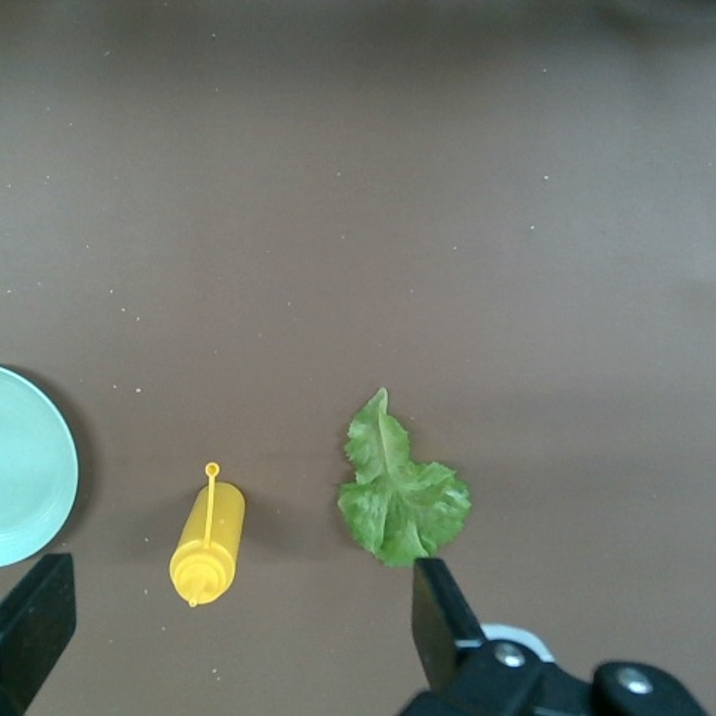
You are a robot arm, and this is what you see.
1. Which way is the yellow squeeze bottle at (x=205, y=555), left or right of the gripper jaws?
left
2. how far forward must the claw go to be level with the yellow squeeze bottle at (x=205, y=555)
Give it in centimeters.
23.6
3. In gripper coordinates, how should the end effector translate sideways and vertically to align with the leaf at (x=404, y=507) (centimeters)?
right by 12.6 / down by 12.4
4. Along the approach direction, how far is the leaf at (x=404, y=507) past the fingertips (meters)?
0.372
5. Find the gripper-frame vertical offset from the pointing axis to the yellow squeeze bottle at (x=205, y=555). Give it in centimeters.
down by 10.7
